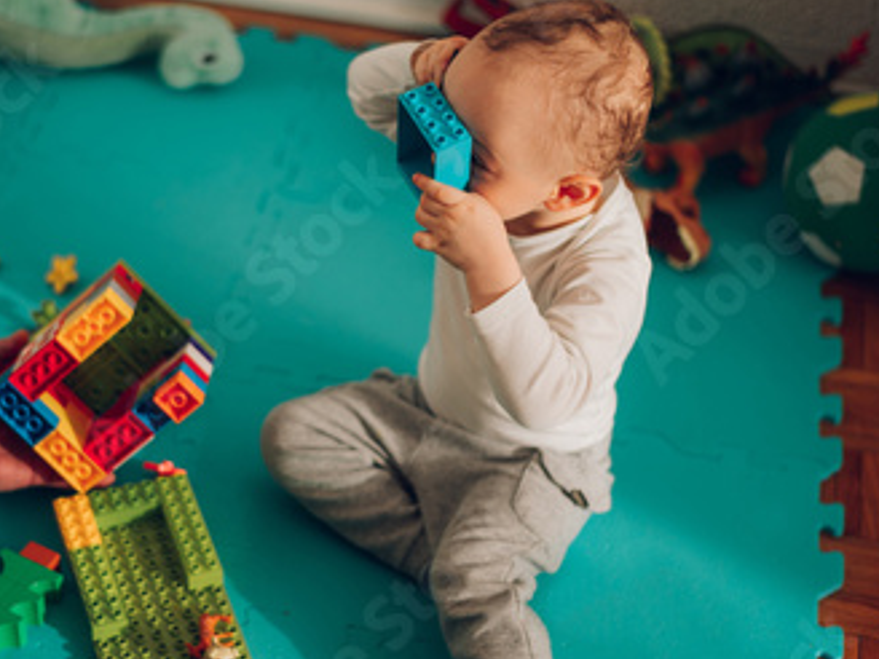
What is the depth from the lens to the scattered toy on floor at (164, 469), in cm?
138.6
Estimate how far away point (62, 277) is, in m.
1.629
